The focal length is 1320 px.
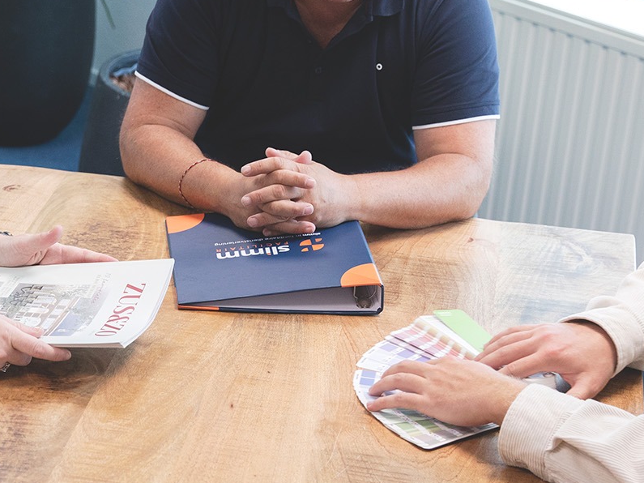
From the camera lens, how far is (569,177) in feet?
10.5

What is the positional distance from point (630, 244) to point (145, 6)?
2716 millimetres

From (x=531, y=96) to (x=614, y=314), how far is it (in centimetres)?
164

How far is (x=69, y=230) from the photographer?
6.24 feet

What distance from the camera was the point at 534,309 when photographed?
1.76 meters

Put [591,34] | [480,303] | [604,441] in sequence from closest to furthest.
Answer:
[604,441] → [480,303] → [591,34]

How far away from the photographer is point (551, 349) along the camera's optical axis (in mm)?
1579

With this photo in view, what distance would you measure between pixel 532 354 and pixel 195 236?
21.7 inches

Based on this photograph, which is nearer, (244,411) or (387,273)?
(244,411)

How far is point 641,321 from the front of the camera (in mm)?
1649

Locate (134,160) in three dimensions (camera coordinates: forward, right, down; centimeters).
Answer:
(210, -30, -13)

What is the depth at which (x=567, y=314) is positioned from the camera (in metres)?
1.74

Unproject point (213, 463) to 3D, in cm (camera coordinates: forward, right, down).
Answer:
(137, -11, 23)

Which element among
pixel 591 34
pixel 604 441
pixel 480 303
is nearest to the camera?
pixel 604 441

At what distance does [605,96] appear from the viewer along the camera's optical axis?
120 inches

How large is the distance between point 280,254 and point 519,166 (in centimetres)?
158

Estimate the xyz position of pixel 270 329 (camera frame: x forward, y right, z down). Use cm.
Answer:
(167, -7, 11)

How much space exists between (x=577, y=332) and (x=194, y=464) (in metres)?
0.52

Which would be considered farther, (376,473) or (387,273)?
(387,273)

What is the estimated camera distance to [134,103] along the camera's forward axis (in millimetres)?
2218

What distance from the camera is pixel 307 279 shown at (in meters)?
1.76

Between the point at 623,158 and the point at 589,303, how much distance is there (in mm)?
1388

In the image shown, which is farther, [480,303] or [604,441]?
[480,303]
